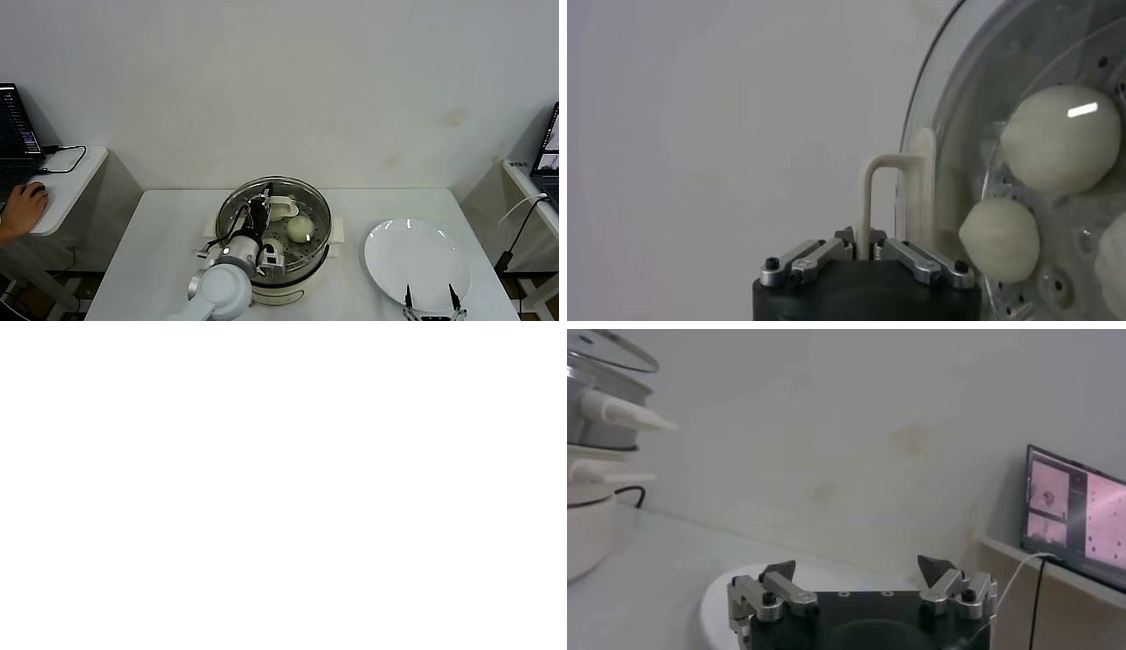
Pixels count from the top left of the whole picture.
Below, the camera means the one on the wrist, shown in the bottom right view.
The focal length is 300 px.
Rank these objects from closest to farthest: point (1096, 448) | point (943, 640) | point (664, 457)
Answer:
1. point (943, 640)
2. point (664, 457)
3. point (1096, 448)

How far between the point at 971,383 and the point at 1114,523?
0.502 m

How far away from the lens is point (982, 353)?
731 millimetres

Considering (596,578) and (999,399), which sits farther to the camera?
(999,399)

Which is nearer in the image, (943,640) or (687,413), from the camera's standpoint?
(943,640)

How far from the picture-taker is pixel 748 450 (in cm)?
65.1

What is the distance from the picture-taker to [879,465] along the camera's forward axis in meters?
0.710

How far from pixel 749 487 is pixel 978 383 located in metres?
0.595

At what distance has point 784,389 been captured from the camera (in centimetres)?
65.6

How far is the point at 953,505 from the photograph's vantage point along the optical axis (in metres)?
0.756

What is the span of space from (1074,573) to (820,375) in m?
0.618

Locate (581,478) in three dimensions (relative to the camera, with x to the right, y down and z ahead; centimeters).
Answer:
(-22.0, -1.0, 24.8)

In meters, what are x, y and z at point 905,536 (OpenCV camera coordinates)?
(0.143, 0.116, 0.739)

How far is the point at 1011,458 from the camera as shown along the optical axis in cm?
77.4

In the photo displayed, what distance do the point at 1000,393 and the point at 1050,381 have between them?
0.146 meters

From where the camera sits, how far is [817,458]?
0.680 metres

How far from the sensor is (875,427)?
700 millimetres
